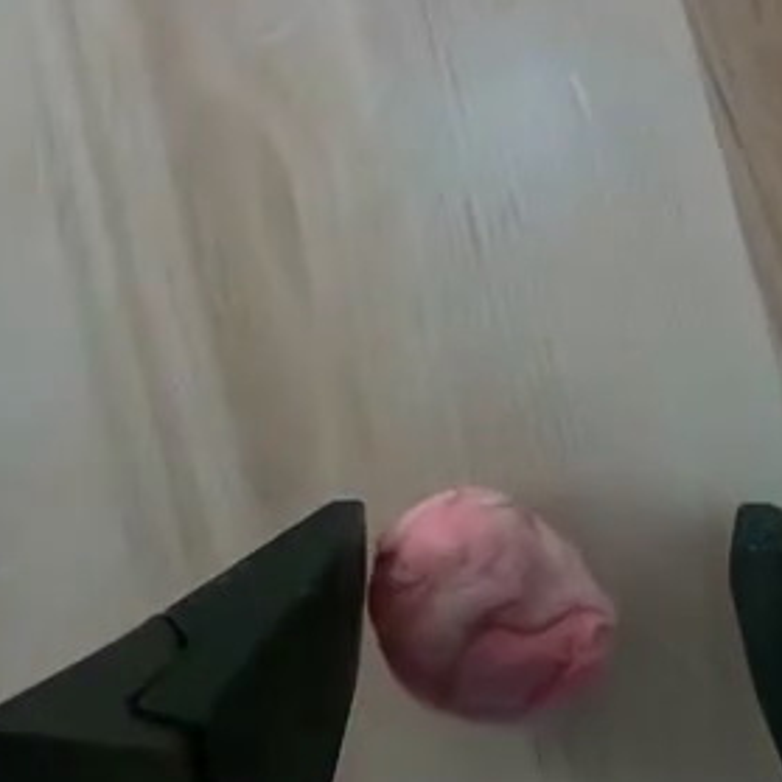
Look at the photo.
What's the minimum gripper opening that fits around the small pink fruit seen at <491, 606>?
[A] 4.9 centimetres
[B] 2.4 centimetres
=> [B] 2.4 centimetres
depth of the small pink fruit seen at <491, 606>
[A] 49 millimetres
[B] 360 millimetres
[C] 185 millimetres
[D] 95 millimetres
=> [D] 95 millimetres
